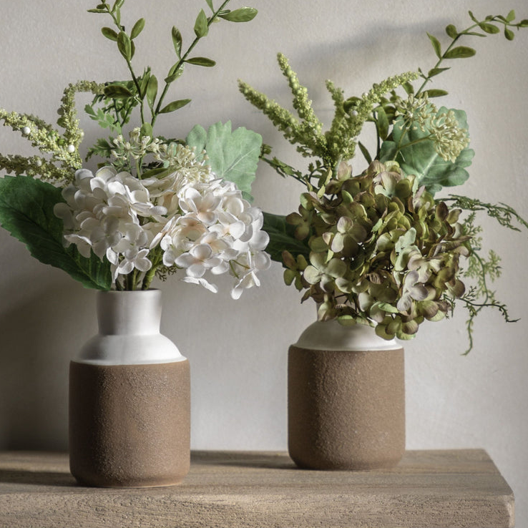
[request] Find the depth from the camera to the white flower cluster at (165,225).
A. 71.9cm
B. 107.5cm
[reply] B.
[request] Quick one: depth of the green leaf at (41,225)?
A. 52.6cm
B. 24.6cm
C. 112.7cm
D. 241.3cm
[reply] C.
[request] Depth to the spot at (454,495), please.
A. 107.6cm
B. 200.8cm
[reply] A.
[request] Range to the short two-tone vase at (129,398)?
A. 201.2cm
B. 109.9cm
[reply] B.
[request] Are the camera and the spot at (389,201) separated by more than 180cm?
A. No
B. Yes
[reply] A.
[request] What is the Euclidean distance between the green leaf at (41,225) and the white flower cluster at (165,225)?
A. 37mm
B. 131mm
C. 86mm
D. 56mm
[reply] B.
